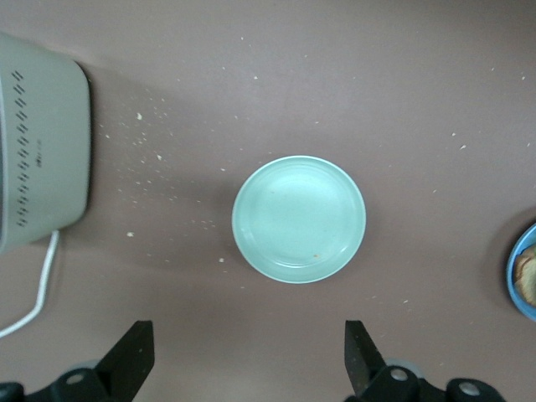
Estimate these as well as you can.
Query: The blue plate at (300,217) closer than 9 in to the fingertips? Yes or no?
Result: no
